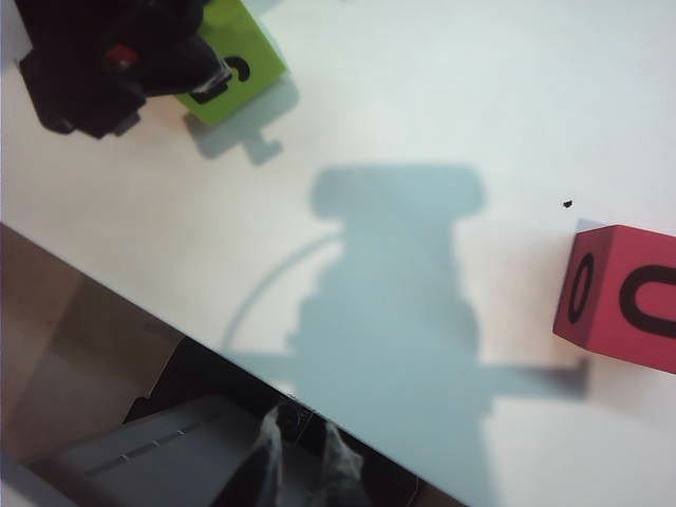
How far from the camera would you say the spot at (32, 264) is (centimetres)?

114.3 centimetres

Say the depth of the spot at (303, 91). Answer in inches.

10.1 inches

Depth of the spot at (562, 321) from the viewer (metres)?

0.221 metres

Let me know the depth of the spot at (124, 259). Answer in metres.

0.272 metres

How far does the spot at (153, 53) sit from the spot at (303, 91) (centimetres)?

13.7 centimetres

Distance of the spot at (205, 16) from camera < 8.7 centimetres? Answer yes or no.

no

